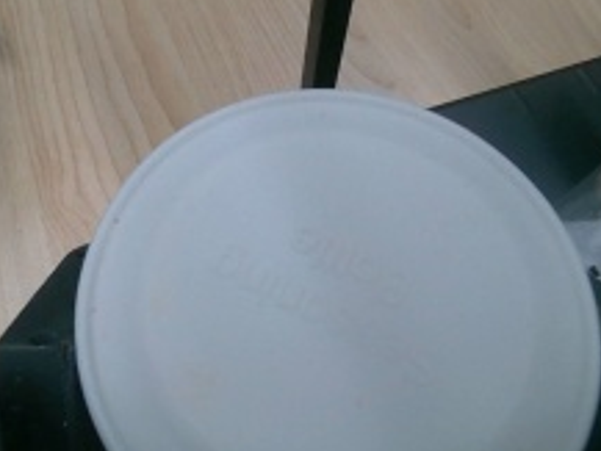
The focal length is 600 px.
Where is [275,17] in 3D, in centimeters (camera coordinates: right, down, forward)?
(-1.4, -11.2, 32.6)

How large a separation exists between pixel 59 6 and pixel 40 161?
0.323ft

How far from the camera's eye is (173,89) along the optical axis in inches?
11.83

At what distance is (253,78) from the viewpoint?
0.308 meters

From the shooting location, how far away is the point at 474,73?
1.058 feet

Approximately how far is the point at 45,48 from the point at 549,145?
254mm

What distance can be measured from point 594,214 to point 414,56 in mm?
166

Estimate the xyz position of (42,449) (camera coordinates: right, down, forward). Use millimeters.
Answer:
(-30, 26, 67)

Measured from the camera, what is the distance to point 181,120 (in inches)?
11.52

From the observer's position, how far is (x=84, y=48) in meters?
0.307

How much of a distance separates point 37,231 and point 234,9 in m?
0.159

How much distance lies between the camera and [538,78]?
1.006 ft

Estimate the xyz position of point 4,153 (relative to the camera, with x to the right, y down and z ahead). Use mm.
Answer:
(-141, -34, 276)

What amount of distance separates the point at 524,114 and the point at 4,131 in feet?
0.819

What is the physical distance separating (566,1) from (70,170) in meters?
0.285

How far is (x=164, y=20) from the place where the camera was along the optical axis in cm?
31.9

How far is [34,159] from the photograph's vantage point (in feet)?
0.906

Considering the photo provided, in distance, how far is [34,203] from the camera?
266 millimetres
